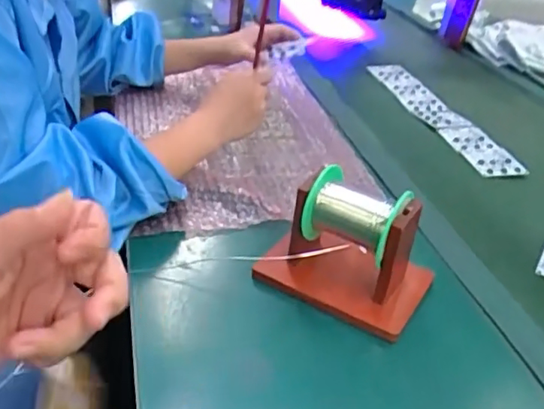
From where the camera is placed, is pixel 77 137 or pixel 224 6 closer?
pixel 77 137

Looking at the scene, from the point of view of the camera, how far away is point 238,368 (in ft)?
1.392

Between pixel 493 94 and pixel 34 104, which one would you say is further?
pixel 493 94

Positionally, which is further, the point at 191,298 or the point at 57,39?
the point at 57,39

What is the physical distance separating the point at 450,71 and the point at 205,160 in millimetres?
650

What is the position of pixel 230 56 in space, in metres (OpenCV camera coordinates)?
(-0.061, -0.214, 0.844)

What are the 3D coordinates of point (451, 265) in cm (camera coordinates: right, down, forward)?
(16.7, 5.7, 54.3)

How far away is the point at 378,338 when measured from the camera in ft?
1.520

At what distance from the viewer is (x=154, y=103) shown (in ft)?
2.734

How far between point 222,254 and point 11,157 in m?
0.200

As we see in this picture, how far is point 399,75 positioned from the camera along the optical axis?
105.4 cm

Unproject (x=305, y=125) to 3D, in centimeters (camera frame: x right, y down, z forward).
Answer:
(4.5, -10.6, 78.9)

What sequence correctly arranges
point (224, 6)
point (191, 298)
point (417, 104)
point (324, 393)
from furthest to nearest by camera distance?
point (224, 6), point (417, 104), point (191, 298), point (324, 393)

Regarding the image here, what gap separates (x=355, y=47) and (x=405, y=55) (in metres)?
0.117

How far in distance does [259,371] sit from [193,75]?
579mm

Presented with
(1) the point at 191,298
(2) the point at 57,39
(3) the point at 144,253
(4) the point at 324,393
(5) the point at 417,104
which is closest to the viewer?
(4) the point at 324,393

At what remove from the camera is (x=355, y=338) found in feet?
1.514

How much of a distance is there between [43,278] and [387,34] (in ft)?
3.617

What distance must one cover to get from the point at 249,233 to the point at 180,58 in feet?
1.294

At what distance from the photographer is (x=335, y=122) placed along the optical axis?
819mm

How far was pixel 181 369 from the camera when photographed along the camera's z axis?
1.392 feet

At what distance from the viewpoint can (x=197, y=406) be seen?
397mm

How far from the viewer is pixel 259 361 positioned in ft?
1.416
